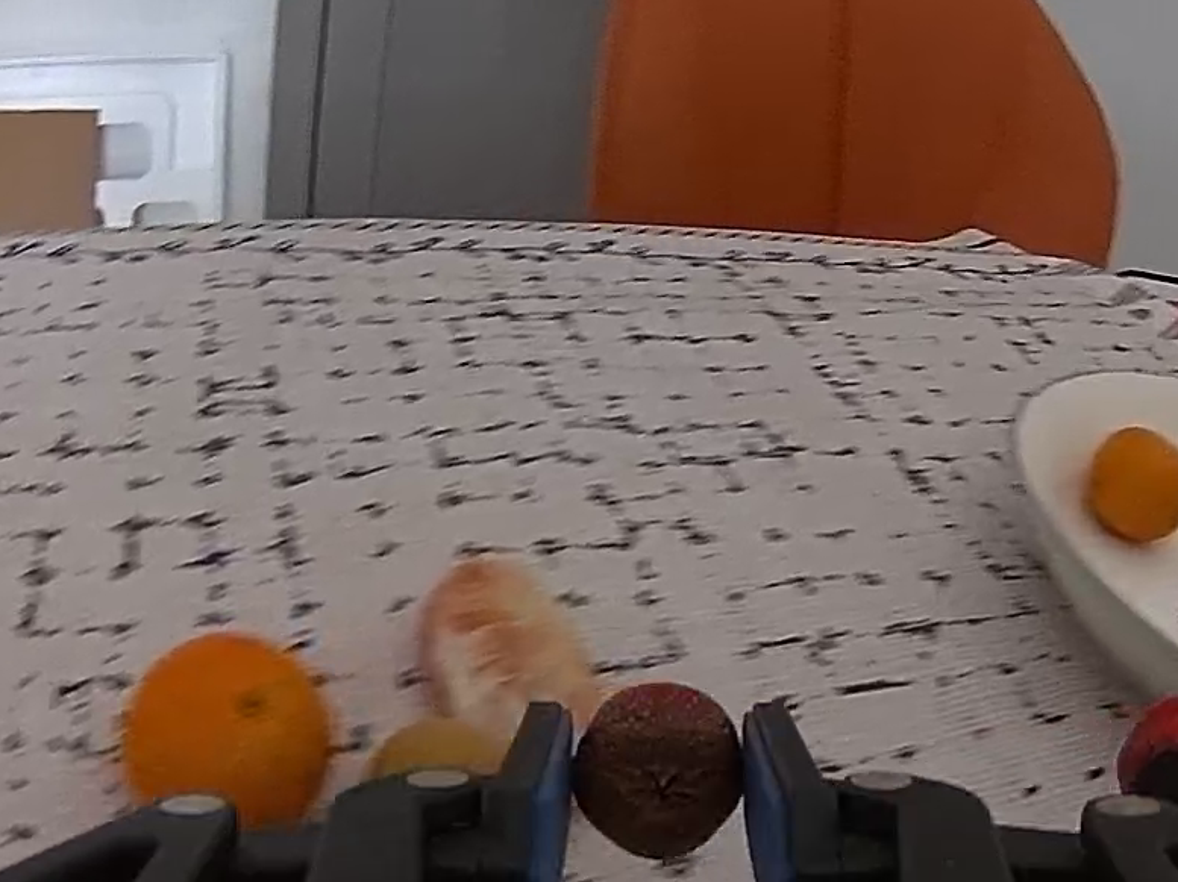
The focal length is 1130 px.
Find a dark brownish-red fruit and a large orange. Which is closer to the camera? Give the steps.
Dark brownish-red fruit: at (661, 753), depth ≈ 13.7 cm
Large orange: at (232, 720), depth ≈ 18.7 cm
Depths: 13.7 < 18.7
Closer to the camera: dark brownish-red fruit
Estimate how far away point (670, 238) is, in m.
0.523
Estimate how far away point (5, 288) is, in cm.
37.3
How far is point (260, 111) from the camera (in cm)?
153.2
